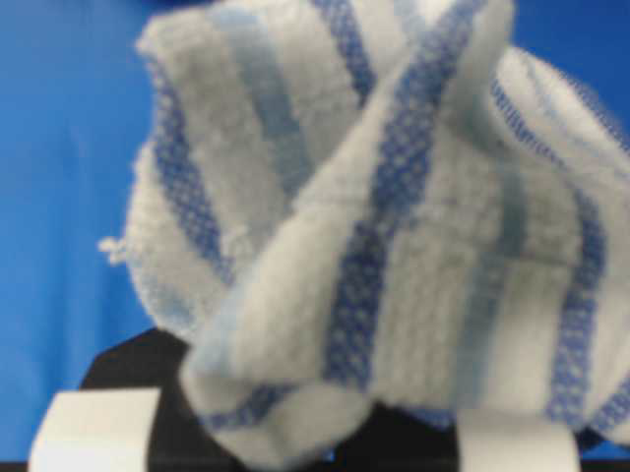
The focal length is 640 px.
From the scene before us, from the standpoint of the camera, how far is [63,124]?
0.46m

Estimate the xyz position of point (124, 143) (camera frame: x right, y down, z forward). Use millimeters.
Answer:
(-130, -72, 445)

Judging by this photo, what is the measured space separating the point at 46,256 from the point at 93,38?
0.21 metres

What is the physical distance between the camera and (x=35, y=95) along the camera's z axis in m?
0.48

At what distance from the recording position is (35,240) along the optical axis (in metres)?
0.40

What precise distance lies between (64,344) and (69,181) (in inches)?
4.85

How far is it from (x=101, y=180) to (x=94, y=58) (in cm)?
12.9

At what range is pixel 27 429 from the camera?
0.33 meters

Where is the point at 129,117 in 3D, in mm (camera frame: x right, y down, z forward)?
(-131, -92, 460)

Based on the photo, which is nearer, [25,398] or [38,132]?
[25,398]

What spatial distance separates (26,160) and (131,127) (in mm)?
74

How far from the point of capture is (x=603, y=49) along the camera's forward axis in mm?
482

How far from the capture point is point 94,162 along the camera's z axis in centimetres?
43.5

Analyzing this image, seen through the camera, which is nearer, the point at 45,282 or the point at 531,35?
the point at 45,282

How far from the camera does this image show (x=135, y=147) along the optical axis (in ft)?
1.45

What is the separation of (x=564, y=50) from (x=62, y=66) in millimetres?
385

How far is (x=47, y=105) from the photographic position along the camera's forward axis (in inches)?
18.48

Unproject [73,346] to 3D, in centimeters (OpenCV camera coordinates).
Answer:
(-13.2, 5.6, 35.4)

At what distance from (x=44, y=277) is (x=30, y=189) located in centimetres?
7.5

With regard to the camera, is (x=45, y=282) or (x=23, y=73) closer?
(x=45, y=282)

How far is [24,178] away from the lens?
0.43 m
